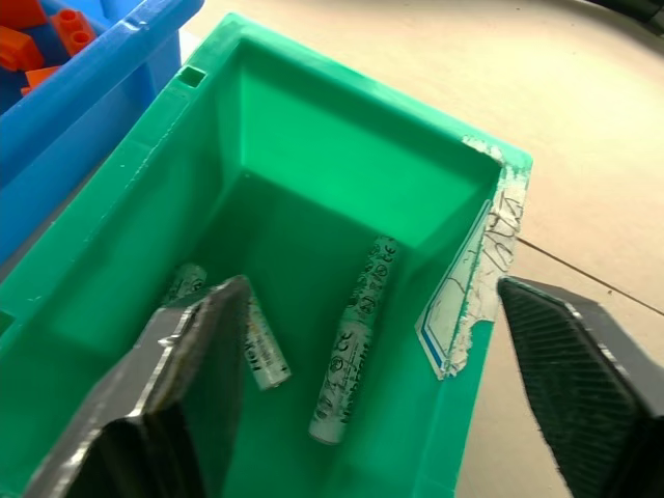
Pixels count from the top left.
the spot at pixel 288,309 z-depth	0.191 meters.
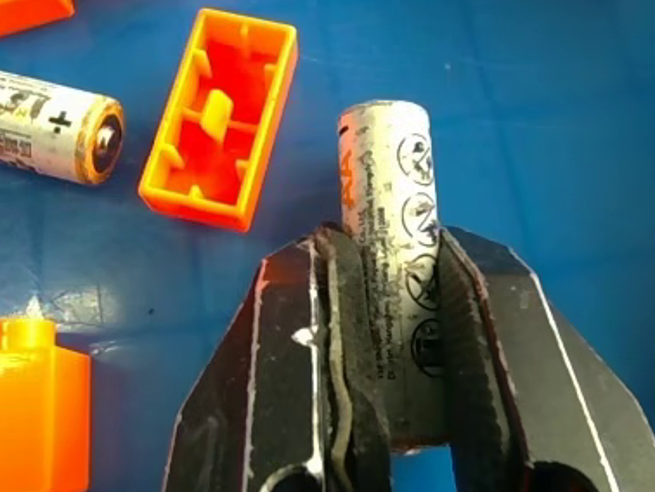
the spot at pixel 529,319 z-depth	0.073 meters.
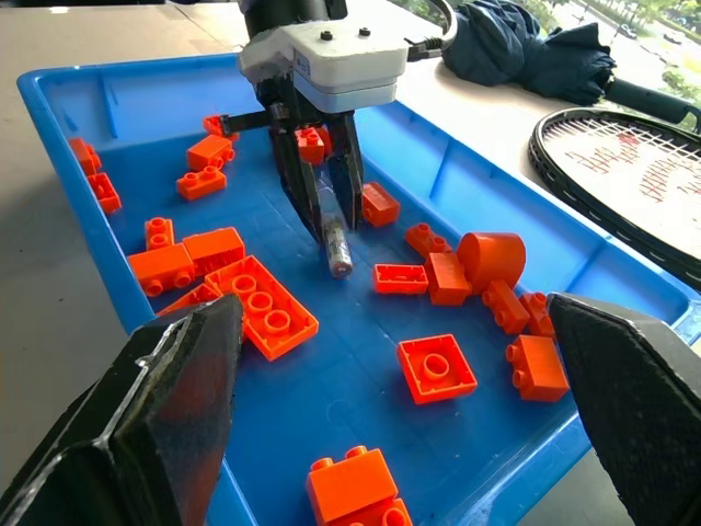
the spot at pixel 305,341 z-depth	0.225 meters.
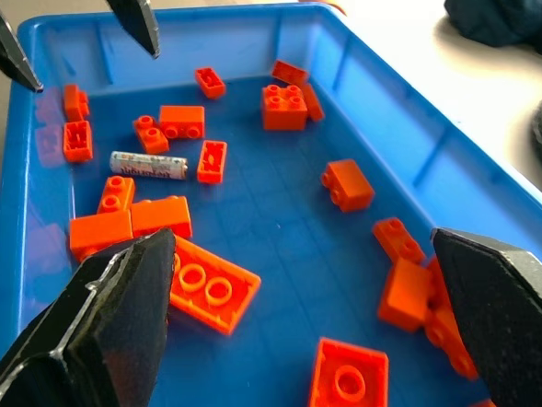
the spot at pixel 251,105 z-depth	0.296 meters.
